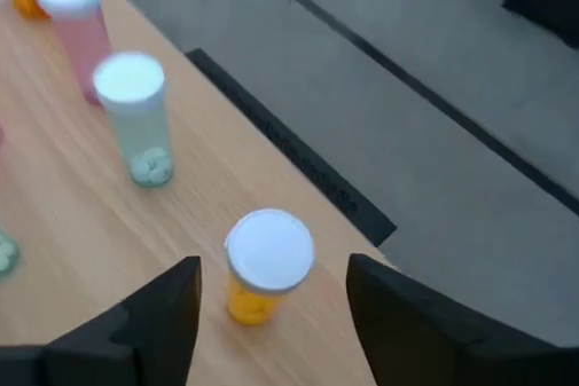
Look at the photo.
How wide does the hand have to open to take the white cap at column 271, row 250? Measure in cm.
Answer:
2.6 cm
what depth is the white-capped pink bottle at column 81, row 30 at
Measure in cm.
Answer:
17.2 cm
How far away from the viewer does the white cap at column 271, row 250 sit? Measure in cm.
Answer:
11.1 cm
